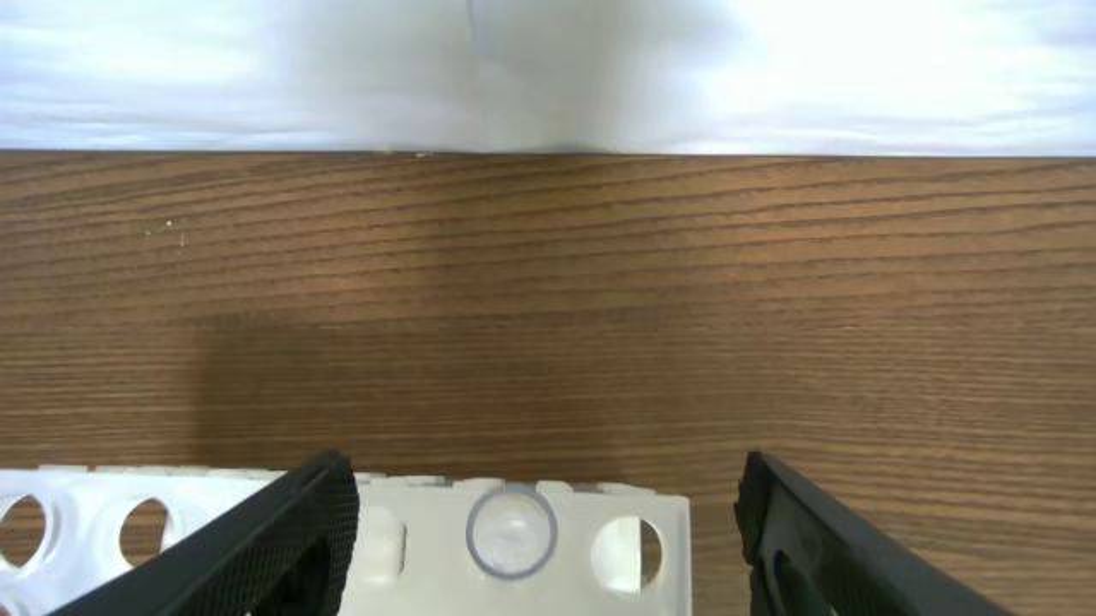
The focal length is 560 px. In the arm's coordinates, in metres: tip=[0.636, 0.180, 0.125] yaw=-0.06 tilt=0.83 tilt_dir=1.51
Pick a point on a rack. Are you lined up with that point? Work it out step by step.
Rack: pixel (565, 503)
Where the gripper would land if lowered straight down: (546, 491)
Offset right in the picture ~ 0.005 m
Offset up in the picture ~ -0.003 m
Picture right, in the arm's axes = (cos(yaw), sin(yaw)) = (cos(-0.06), sin(-0.06)) = (0.998, -0.060)
Picture up, in the arm's axes = (-sin(yaw), cos(yaw)) = (0.060, 0.998)
Move = offset right * picture right + offset up * picture up = 0.005 * (0.998, -0.060) + (-0.003) * (0.060, 0.998) = (0.005, -0.003) m
Goal = tip + move = (0.636, 0.180) + (0.005, -0.003) = (0.641, 0.177) m
Distance to move = sqrt(0.005**2 + (-0.003)**2) = 0.006 m
Lined up (within 0.02 m)? 0.006 < 0.02, so yes
